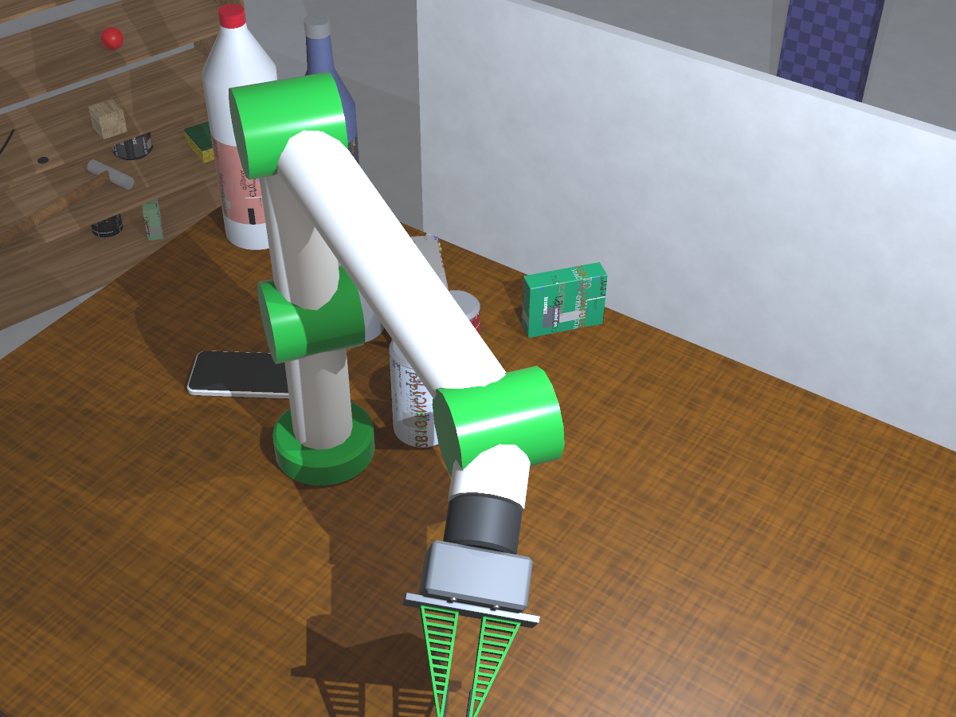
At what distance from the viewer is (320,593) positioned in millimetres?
1269

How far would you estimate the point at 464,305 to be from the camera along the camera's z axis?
4.550 feet

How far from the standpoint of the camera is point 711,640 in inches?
48.39

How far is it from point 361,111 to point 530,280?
1.805 m

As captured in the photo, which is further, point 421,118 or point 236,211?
point 421,118

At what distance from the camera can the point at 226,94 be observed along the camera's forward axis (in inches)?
60.27

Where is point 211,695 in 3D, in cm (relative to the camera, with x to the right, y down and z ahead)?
(-24.0, 30.4, 118.2)

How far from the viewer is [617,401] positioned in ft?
4.829

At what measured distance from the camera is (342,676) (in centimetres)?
119.8

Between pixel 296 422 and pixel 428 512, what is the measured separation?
165 millimetres

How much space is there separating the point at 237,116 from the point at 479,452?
361mm

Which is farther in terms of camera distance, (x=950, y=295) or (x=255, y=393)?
(x=950, y=295)

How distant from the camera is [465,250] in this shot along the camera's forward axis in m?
1.681

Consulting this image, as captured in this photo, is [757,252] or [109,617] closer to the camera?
[109,617]

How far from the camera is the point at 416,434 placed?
1399 millimetres

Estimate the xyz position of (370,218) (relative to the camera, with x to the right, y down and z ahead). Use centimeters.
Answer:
(-9.1, -11.8, 110.7)

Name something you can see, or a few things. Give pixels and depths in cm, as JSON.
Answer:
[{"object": "phone", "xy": [237, 375], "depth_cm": 149.0}]

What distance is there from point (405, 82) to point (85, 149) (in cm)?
103.4
